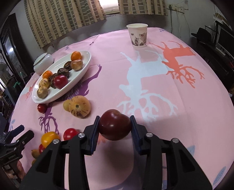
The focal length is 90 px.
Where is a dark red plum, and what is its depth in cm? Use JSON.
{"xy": [115, 125], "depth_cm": 9.4}
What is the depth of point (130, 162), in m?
0.103
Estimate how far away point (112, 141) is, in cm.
12.8
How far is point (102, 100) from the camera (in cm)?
18.0
